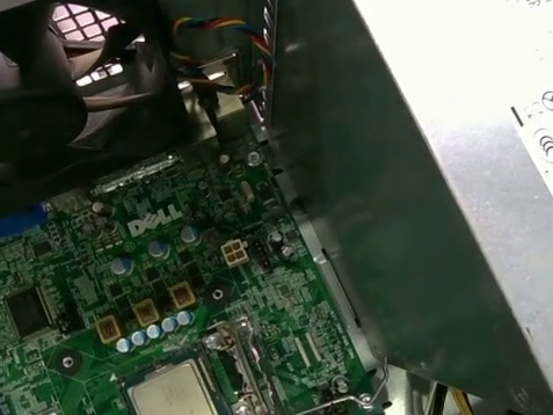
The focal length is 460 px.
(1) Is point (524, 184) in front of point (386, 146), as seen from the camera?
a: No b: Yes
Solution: b
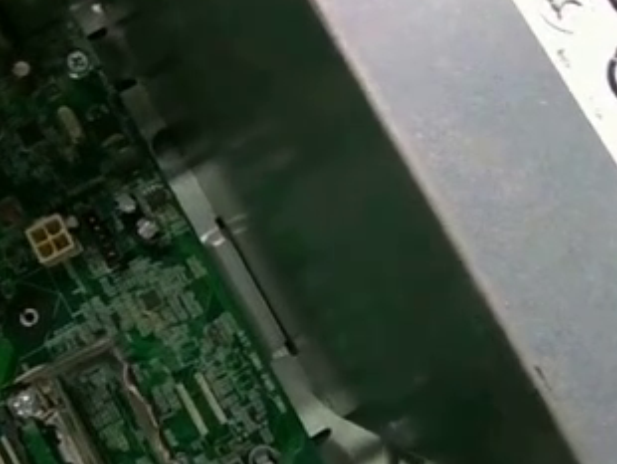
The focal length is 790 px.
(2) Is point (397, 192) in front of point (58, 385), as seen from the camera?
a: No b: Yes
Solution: b
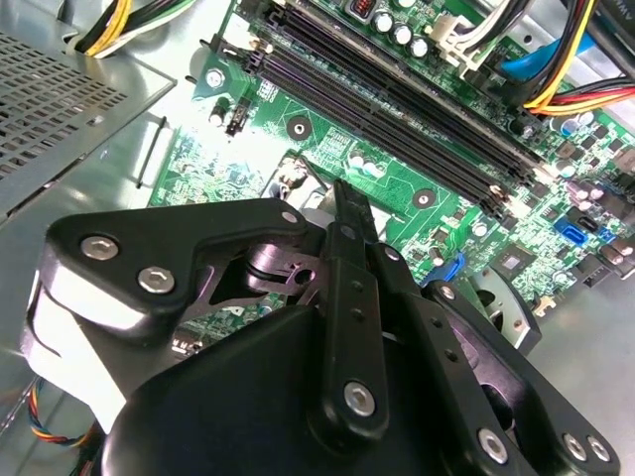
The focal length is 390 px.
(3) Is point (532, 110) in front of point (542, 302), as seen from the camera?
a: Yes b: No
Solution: a
